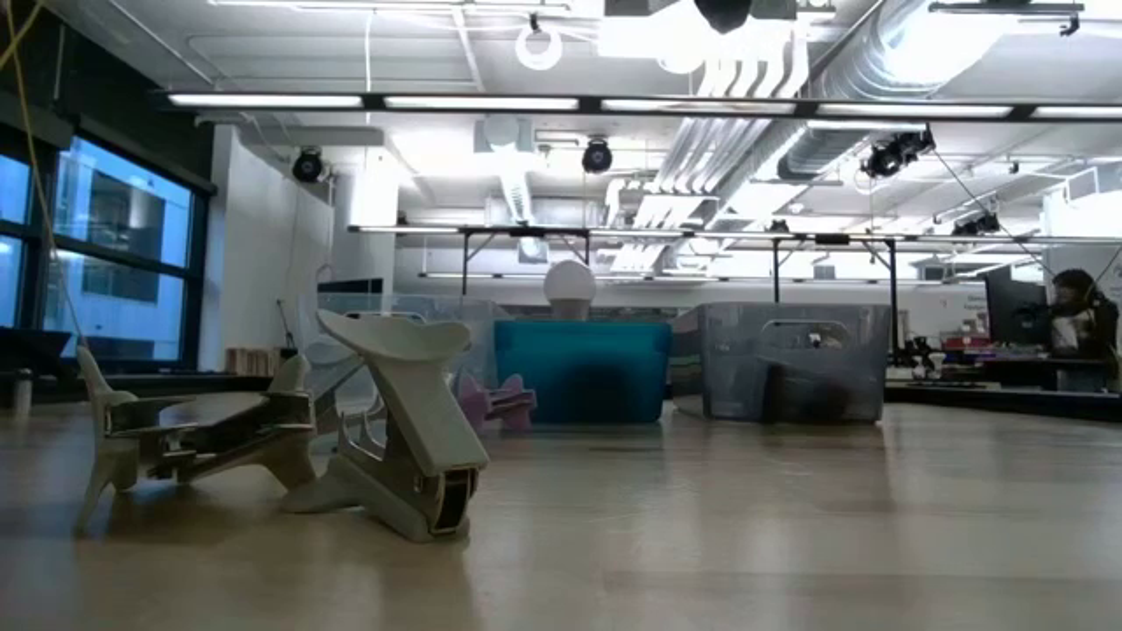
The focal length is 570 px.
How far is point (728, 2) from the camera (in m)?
0.375
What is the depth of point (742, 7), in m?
0.384
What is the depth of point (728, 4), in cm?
37.6
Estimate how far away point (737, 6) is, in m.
0.380
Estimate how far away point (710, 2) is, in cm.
40.6
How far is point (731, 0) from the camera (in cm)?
37.4
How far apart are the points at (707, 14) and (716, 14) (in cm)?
1.9
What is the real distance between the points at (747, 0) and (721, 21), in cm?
2.0
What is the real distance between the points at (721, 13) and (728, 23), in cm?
1.5
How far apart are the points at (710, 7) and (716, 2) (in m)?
0.005
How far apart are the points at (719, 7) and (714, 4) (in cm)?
3.0
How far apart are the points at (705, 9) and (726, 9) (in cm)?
3.2
